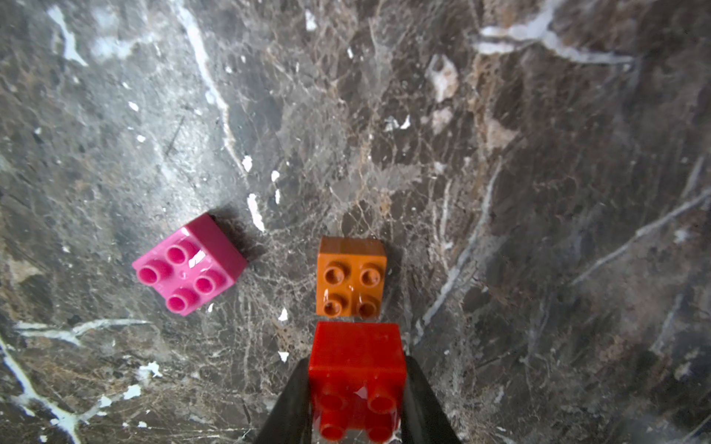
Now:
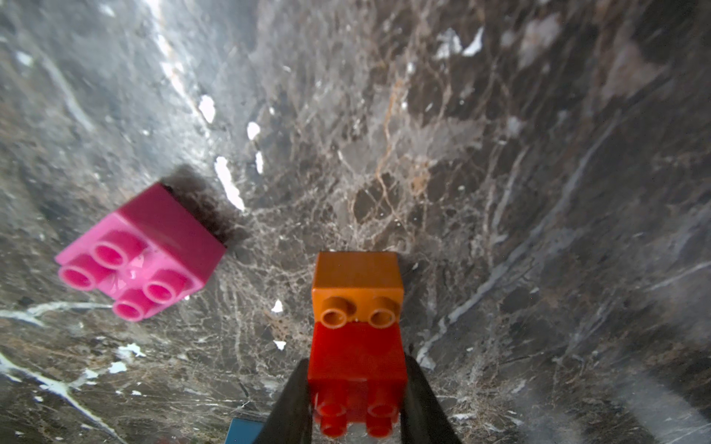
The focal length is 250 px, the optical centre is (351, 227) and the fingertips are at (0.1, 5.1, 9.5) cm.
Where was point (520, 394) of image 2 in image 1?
[502, 404]
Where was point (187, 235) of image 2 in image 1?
[224, 247]
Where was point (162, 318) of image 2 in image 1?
[185, 332]
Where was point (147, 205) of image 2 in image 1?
[200, 225]
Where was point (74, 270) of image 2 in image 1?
[148, 268]
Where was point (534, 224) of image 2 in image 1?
[469, 233]
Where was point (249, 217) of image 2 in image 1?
[267, 236]
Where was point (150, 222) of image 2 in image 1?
[202, 236]
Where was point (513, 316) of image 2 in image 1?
[475, 315]
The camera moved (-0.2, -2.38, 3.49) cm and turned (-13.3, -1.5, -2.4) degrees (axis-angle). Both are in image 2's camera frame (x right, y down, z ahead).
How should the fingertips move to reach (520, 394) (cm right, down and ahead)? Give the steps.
Match in image 1: (502, 404)
Lens distortion: small
With the camera's turn undone = (502, 404) rotated by (13.3, 1.5, 2.4) degrees = (486, 335)
Disparity in y = 335 - 394 = -59 px
Pixels from centre = 335 - 227 = 108 px
Depth = (focal length × move down - pixels from centre × move ahead) / disparity = (250 × (-2.38) - 108 × 3.49) / (-59) = (-595 - 376.92) / (-59) = -971.92 / (-59) = 16.5 cm
Right of the camera ≈ 11.2 cm
Down from the camera ≈ 10.3 cm
Offset = (right, down, depth) - fingertips = (11.2, 10.3, 16.5) - (0.1, 5.1, 9.5) = (11.1, 5.2, 7.0) cm
Would closing now pinch that exact spot? no
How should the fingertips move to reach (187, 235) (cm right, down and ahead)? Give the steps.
Match in image 1: (224, 247)
Lens distortion: small
With the camera's turn undone = (224, 247) rotated by (13.3, 1.5, 2.4) degrees = (231, 184)
Disparity in y = 184 - 235 = -51 px
Pixels from centre = 184 - 227 = -43 px
Depth = (focal length × move down - pixels from centre × move ahead) / disparity = (250 × (-2.38) - (-43) × 3.49) / (-51) = (-595 - (-150.07)) / (-51) = -444.93 / (-51) = 8.7 cm
Right of the camera = (x - centre x) × depth / focal length = (187 - 351) × 8.7 / 250 = -5.7 cm
Down from the camera = (y - centre y) × depth / focal length = (235 - 227) × 8.7 / 250 = 0.3 cm
Offset = (right, down, depth) - fingertips = (-5.7, 0.3, 8.7) - (0.1, 5.1, 9.5) = (-5.8, -4.8, -0.8) cm
Would closing now pinch that exact spot? no
